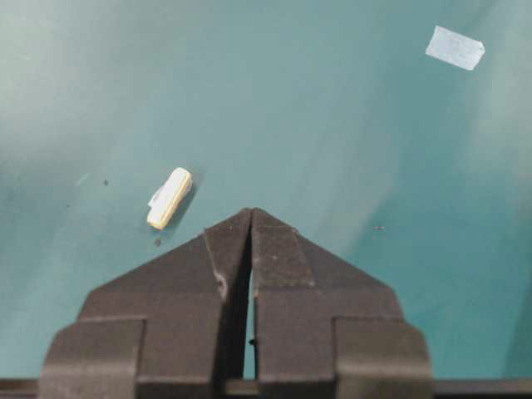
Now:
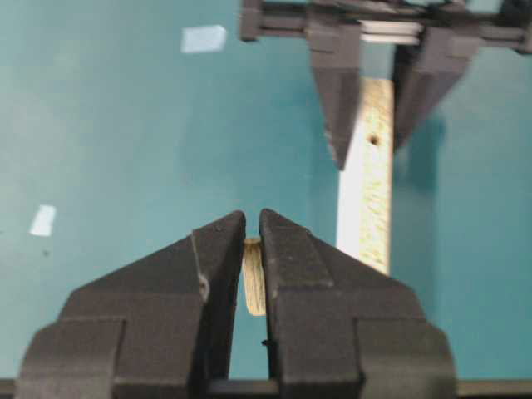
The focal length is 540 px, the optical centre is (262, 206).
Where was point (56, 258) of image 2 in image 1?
[184, 228]
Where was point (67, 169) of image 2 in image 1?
[243, 115]
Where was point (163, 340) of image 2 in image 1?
on the gripper
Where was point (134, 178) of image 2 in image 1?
[327, 166]
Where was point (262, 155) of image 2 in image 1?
[500, 212]
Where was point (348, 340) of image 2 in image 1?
on the gripper
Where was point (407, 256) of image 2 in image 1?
out of view
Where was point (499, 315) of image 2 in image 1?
out of view
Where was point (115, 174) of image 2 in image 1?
[303, 150]
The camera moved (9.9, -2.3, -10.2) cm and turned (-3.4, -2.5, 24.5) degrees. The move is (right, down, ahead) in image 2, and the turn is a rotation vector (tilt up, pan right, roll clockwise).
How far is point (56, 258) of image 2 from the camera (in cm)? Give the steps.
Match in image 1: (184, 228)
Lens distortion: small
Corrected for the turn = (184, 228) rotated by (3.4, 2.5, -24.5) degrees = (217, 222)
Shift in x = 217 - 56 = 161 px
Pixels from centre = 217 - 262 = -45 px
Depth = (focal length * move right - pixels from centre * move ahead) / shift = (540 * 9.9 - (-45) * (-10.2)) / 161 = (5346 - 459) / 161 = 4887 / 161 = 30.4 cm
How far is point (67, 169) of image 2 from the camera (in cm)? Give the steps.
Match in image 1: (243, 115)
Lens distortion: small
Corrected for the turn = (243, 115) rotated by (3.4, 2.5, -24.5) degrees = (223, 94)
Shift in x = 223 - 67 = 156 px
Pixels from centre = 223 - 262 = -39 px
Depth = (focal length * move right - pixels from centre * move ahead) / shift = (540 * 9.9 - (-39) * (-10.2)) / 156 = (5346 - 397.8) / 156 = 4948.2 / 156 = 31.7 cm
